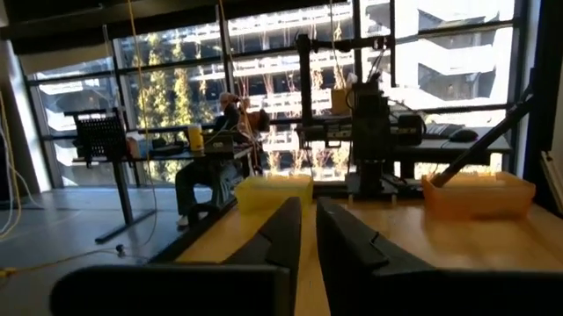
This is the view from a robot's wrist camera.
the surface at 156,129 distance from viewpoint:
147.6 in
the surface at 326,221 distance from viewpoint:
3.4 in
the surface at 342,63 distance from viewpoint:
109.8 in
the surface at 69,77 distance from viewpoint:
151.1 in
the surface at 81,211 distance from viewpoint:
134.6 in
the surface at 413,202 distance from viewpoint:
27.6 in
